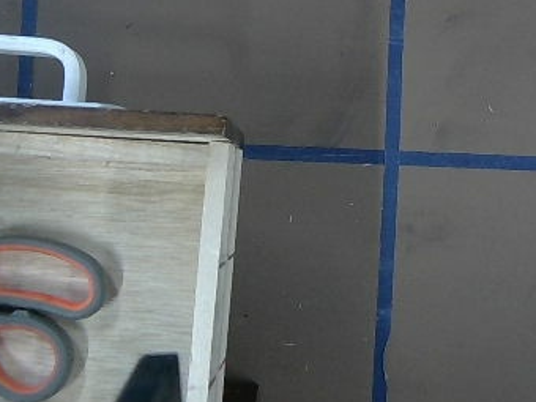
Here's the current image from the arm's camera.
Operator: How far off are the gripper fingertips from the handle at (13, 49), in centimetres?
Robot: 27.5cm
